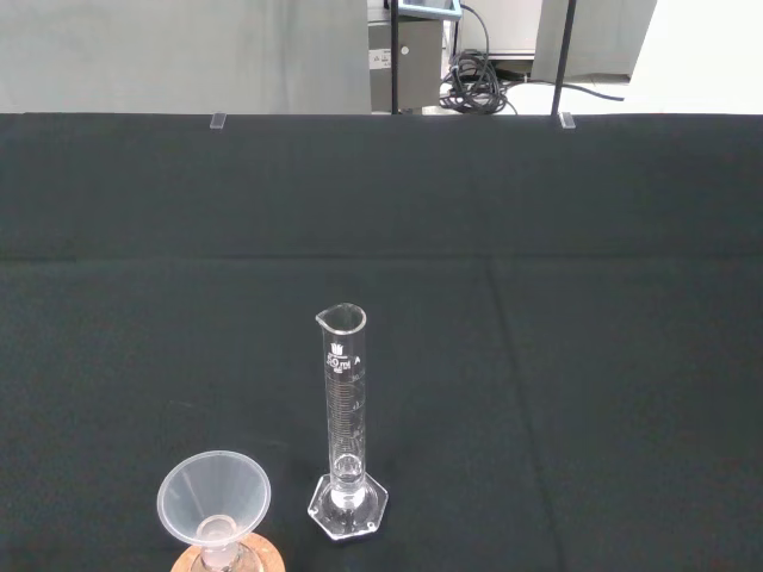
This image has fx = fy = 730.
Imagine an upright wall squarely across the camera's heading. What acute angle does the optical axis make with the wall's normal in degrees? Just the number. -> 41
